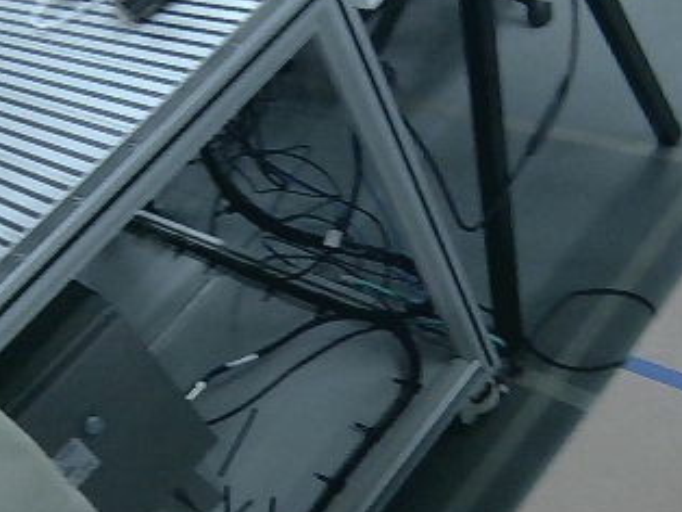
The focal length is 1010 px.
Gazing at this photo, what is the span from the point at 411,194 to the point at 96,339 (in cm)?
44.4

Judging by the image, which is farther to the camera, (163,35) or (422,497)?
(422,497)

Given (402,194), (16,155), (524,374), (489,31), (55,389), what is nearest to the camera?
(16,155)

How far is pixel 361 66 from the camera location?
119.2 centimetres

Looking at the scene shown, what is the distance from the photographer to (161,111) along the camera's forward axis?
1.013 meters

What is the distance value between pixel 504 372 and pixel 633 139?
571 mm

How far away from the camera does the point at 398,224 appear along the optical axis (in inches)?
53.90

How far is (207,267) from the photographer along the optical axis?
1942mm

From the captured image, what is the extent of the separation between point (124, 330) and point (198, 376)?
1.529 ft

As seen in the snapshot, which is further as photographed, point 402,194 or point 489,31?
point 489,31

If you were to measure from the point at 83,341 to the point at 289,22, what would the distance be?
474mm

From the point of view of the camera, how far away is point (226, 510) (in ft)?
4.945

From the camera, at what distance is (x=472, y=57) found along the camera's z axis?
4.768 ft

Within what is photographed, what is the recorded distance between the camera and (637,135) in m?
1.940

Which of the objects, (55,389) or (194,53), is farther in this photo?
(55,389)

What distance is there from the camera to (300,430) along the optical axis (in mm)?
1568

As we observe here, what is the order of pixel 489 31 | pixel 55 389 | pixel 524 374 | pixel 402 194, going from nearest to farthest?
1. pixel 55 389
2. pixel 402 194
3. pixel 489 31
4. pixel 524 374

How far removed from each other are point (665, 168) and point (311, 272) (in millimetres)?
664

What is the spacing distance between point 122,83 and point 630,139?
116.3 cm

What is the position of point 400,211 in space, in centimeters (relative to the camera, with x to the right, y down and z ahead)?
(7.8, -5.8, 133.8)

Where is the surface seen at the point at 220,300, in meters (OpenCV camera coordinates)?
(-0.223, 0.082, 1.860)

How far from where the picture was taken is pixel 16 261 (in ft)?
3.069

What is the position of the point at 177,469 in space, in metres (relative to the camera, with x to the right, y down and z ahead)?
(-0.235, 0.305, 1.414)
